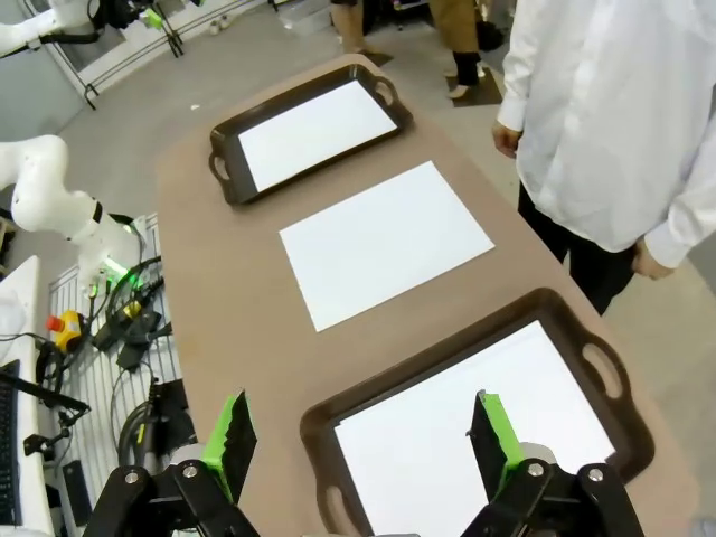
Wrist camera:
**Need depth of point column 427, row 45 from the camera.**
2.397 metres.

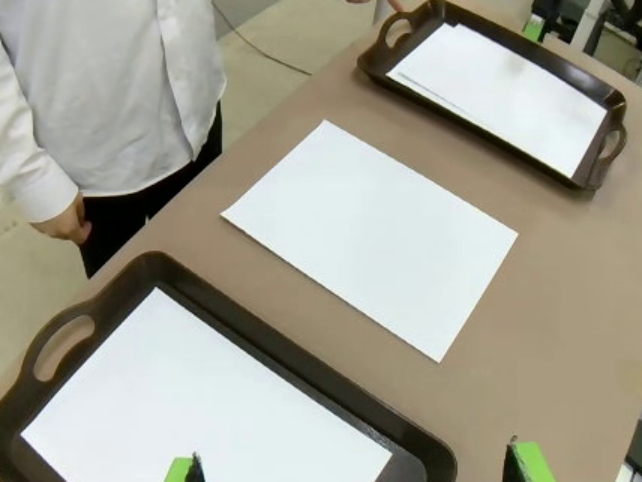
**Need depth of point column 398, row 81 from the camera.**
0.787 metres.

